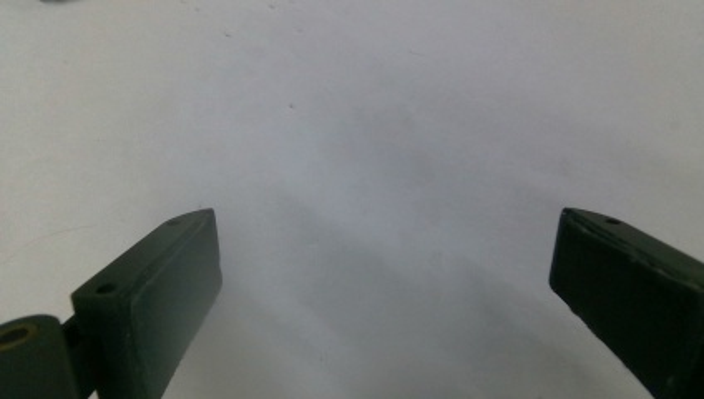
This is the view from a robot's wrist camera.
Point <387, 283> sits 13cm from the camera.
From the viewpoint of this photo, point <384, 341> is 12cm away.
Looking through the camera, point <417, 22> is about 17cm away.
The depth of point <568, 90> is 16cm.
